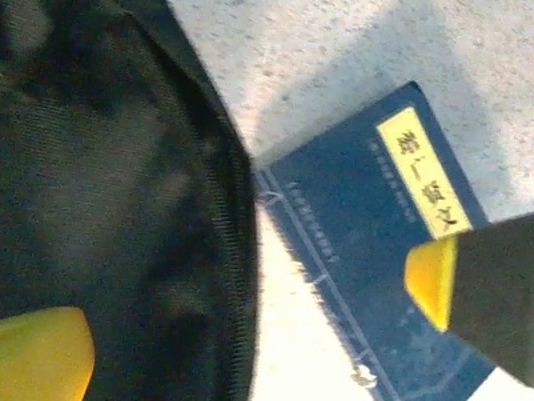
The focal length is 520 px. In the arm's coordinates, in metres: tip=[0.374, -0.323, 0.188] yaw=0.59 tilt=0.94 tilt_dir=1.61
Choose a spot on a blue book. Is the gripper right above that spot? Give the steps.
Blue book: pixel (373, 189)
Spot straight below the gripper: (166, 320)
Offset right in the image ≈ 0.129 m
Offset up in the image ≈ 0.070 m
Image right, in the arm's axes = (cos(yaw), sin(yaw)) = (cos(0.59), sin(0.59)) = (0.831, 0.556)
Image up, in the arm's axes = (-sin(yaw), cos(yaw)) = (-0.556, 0.831)
Move = offset right × image right + offset up × image up = 0.129 × (0.831, 0.556) + 0.070 × (-0.556, 0.831) = (0.068, 0.130) m
New position = tip + move = (0.374, -0.323) + (0.068, 0.130) = (0.442, -0.193) m
Length of the move = √(0.068² + 0.130²) = 0.147 m
Lined up (within 0.02 m)? 0.147 ≥ 0.02, so no
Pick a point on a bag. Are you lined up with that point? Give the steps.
Bag: pixel (83, 167)
Spot straight below the gripper: (166, 320)
Offset right in the image ≈ -0.034 m
Offset up in the image ≈ 0.050 m
Image right, in the arm's axes = (cos(yaw), sin(yaw)) = (cos(0.59), sin(0.59)) = (0.831, 0.556)
Image up, in the arm's axes = (-sin(yaw), cos(yaw)) = (-0.556, 0.831)
Move = offset right × image right + offset up × image up = -0.034 × (0.831, 0.556) + 0.050 × (-0.556, 0.831) = (-0.056, 0.023) m
New position = tip + move = (0.374, -0.323) + (-0.056, 0.023) = (0.318, -0.300) m
Length of the move = √((-0.056)² + 0.023²) = 0.061 m
Lined up (within 0.02 m)? 0.061 ≥ 0.02, so no
